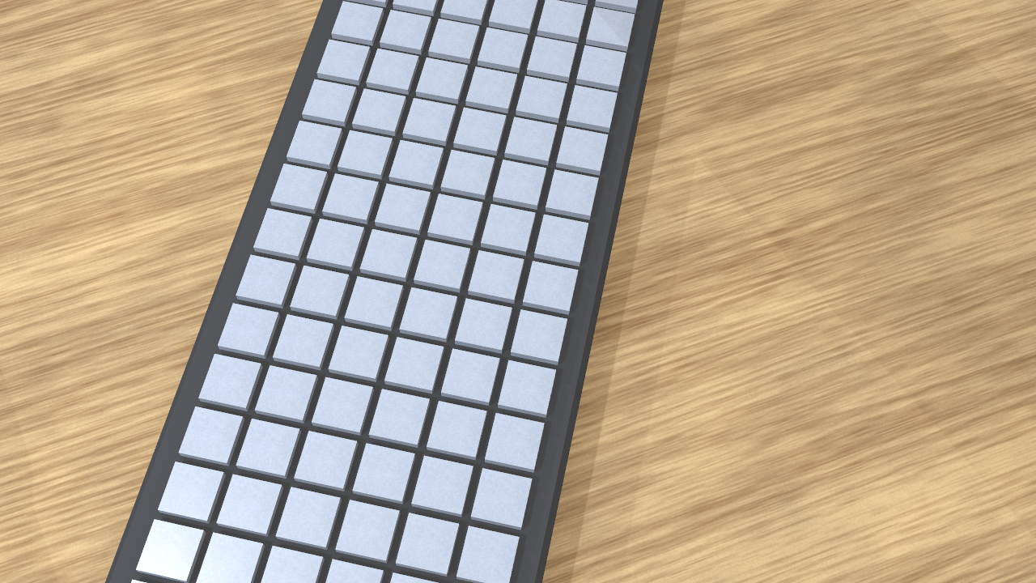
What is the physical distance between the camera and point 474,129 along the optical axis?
1.421ft

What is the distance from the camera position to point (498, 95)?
0.440 metres

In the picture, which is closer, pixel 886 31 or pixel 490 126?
pixel 490 126

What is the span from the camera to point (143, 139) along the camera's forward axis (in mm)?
449

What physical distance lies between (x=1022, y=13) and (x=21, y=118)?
39.8 cm

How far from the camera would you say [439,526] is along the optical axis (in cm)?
36.7

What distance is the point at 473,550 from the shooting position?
1.193ft

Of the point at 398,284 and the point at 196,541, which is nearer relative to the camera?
the point at 196,541

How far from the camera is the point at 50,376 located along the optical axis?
40.6cm

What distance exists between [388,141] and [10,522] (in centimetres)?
18.0

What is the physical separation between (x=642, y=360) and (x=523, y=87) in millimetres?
112

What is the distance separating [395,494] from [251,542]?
0.151ft

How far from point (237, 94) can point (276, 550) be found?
0.609ft

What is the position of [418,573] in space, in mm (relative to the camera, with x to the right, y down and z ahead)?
(-30, 86, 363)

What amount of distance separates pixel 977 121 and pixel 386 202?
0.229 meters

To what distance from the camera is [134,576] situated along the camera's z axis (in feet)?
1.187

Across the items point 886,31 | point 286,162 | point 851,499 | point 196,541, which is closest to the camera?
point 196,541

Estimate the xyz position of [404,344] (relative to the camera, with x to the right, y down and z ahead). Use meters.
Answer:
(-0.038, 0.018, 0.394)

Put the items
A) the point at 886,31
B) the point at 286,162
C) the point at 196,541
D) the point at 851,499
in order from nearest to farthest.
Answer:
the point at 196,541, the point at 851,499, the point at 286,162, the point at 886,31

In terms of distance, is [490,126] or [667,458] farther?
[490,126]

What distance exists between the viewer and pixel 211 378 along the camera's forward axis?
38.8cm

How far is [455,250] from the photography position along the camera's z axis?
1.346 ft

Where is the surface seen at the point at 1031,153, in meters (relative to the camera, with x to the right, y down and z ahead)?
(0.195, -0.052, 0.452)
